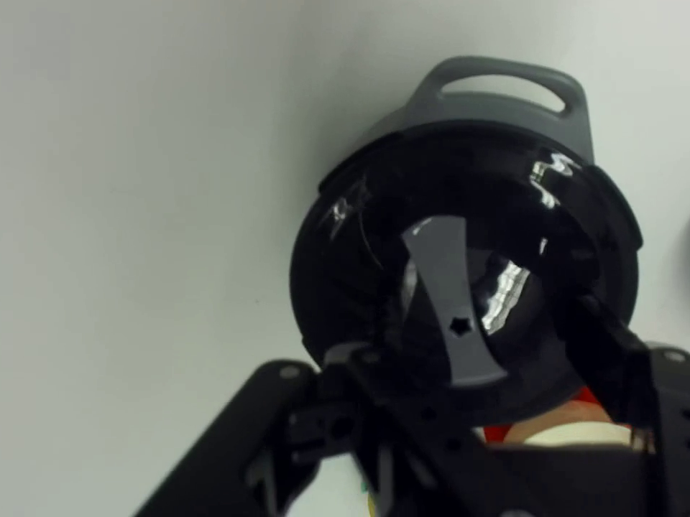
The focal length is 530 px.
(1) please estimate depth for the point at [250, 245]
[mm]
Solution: Somewhere near 273 millimetres.
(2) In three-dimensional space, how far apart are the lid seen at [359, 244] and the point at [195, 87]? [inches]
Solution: Approximately 5.3 inches.
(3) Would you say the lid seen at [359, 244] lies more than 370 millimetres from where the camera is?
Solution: No
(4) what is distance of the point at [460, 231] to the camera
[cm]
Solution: The point at [460, 231] sits about 14.4 centimetres away.
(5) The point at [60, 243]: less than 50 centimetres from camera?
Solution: Yes
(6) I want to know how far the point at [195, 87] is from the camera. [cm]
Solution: Somewhere near 24.3 centimetres.
